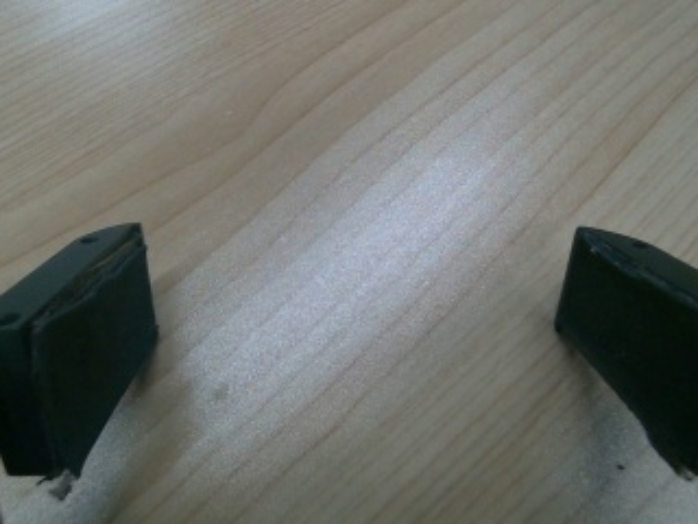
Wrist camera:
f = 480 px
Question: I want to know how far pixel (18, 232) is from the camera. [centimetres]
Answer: approximately 10.5 centimetres

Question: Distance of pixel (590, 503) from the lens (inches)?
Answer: approximately 3.6 inches

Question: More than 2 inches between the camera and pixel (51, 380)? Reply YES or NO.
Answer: YES

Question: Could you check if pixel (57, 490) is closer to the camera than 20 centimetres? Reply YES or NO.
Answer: YES

